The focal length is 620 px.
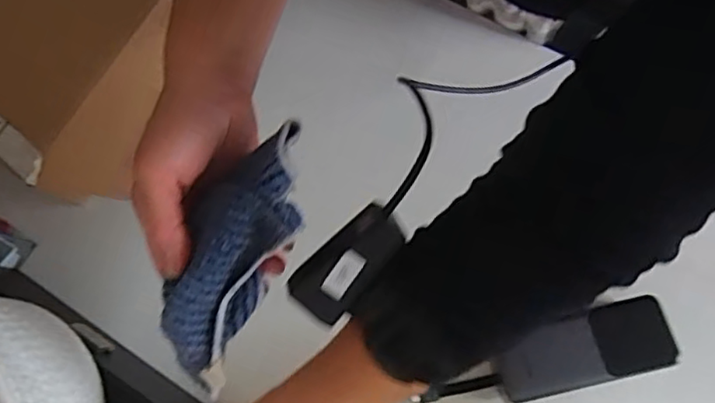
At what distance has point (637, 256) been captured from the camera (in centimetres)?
28.7

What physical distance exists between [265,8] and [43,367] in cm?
25.1

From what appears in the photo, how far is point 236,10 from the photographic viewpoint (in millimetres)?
357

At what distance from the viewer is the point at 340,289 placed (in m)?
0.33

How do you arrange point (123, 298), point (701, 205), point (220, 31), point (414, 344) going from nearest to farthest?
point (701, 205), point (414, 344), point (220, 31), point (123, 298)

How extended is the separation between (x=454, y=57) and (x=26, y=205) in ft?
1.54

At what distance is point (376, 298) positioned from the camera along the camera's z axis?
0.34 metres

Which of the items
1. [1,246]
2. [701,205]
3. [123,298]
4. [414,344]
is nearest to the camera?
[701,205]

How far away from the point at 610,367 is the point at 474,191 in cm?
21.4

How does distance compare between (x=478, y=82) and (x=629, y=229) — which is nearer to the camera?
(x=629, y=229)

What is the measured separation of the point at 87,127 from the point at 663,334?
0.47 metres

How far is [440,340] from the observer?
1.031 feet

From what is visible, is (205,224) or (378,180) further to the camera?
(378,180)

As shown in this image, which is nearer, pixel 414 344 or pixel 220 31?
pixel 414 344

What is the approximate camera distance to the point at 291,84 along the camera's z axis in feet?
1.84

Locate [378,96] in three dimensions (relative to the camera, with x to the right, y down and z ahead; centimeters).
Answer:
(1.9, -9.8, 58.0)

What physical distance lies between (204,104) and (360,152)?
0.821 feet

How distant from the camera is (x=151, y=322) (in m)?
0.74

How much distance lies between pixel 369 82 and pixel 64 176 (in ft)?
0.90

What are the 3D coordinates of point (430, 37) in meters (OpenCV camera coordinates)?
(0.069, -0.154, 0.582)

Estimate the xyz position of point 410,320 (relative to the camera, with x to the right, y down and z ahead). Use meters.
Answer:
(0.028, 0.062, 0.328)

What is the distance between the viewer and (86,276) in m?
0.69

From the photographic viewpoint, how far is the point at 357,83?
575mm
